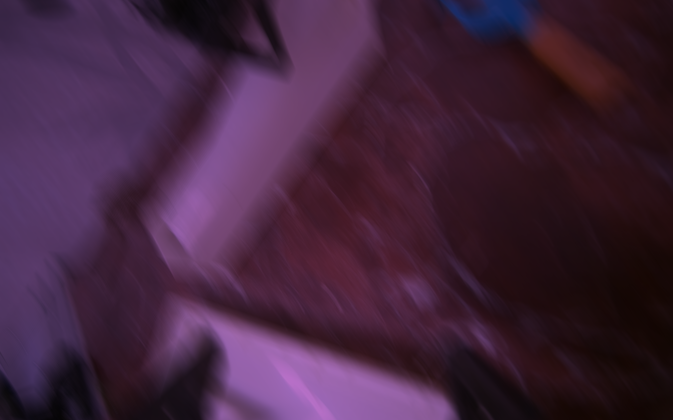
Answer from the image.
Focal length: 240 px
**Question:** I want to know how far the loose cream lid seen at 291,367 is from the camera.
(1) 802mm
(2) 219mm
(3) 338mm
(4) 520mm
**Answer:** (2)

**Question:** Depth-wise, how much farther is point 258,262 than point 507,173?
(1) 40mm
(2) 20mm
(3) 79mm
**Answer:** (3)

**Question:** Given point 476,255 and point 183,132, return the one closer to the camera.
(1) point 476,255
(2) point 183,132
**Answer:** (1)

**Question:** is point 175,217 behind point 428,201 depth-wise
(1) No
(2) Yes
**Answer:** (2)

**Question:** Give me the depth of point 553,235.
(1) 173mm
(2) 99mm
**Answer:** (1)

